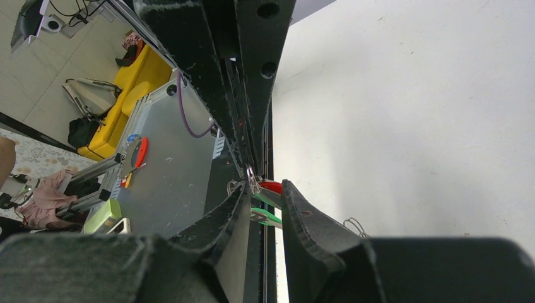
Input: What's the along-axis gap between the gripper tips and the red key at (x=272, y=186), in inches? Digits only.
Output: 0.6
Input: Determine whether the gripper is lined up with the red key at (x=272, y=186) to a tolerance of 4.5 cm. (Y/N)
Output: Y
